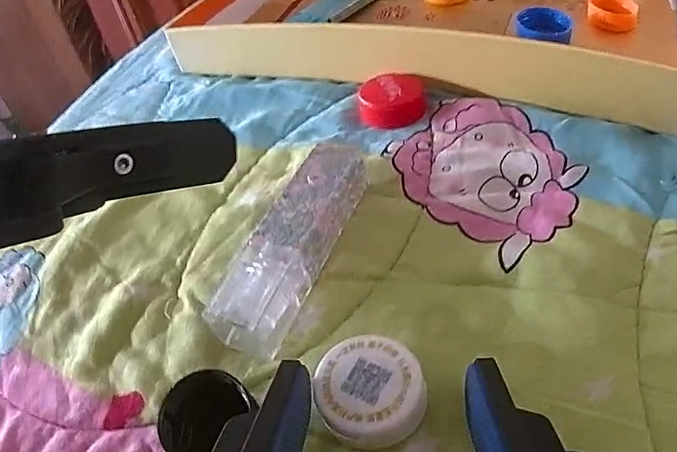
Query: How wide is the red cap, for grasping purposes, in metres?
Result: Roughly 0.029m.
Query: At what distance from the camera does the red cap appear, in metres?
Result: Roughly 0.203m.
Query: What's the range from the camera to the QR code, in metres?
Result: Roughly 0.125m.
